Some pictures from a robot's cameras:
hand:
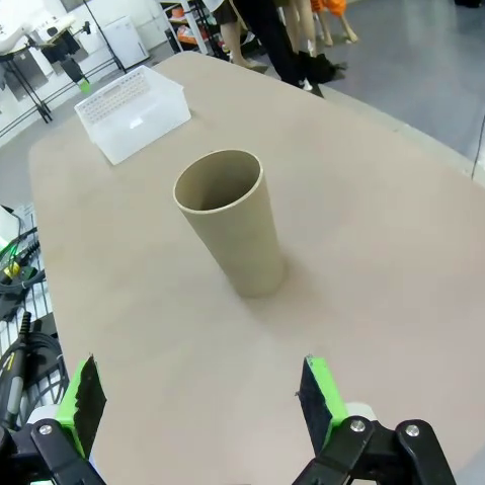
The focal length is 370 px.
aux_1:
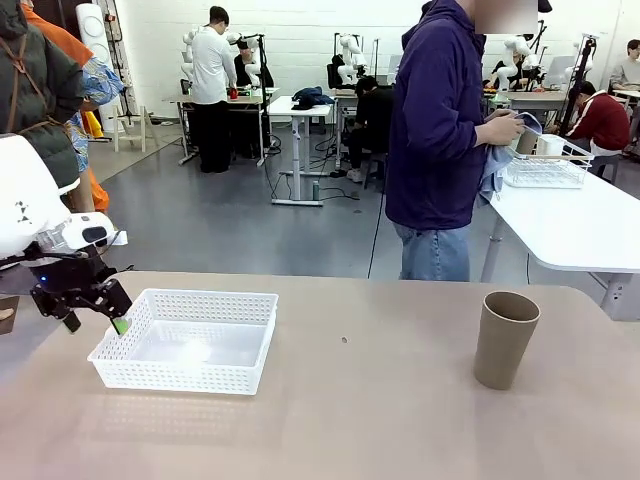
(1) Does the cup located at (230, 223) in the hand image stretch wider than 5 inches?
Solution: No.
